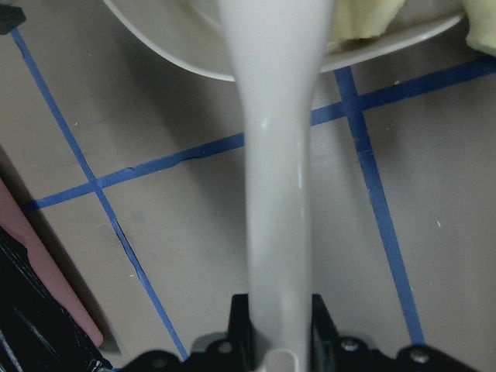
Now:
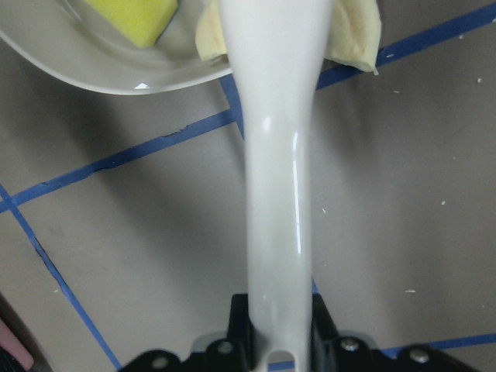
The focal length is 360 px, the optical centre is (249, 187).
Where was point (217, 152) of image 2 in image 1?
[320, 148]
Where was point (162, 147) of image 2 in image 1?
hidden
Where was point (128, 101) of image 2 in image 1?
[227, 87]
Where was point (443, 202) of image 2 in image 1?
out of view
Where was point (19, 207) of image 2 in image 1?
[104, 190]
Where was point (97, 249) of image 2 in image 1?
[177, 239]
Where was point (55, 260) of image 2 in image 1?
[134, 246]
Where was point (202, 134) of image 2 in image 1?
hidden
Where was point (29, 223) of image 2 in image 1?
[112, 207]
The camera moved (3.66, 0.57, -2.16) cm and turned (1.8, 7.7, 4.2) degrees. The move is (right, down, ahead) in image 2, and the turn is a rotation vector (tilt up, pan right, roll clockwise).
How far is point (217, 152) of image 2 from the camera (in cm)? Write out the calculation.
Same point in image 1: (320, 148)
Lens distortion: small
With the camera's turn undone = (320, 148) rotated by (-1.8, -7.7, -4.2) degrees = (268, 157)
Shift in x = 268 - 217 = 51 px
Pixels from centre = 268 - 249 = 19 px
Depth = (focal length · move right - pixels from centre · move ahead) / shift = (360 · 3.66 - 19 · (-2.16)) / 51 = (1317.6 - (-41.04)) / 51 = 1358.64 / 51 = 26.6 cm
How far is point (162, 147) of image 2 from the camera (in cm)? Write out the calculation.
Same point in image 1: hidden, so can't triangulate
Depth ≈ 27.5 cm
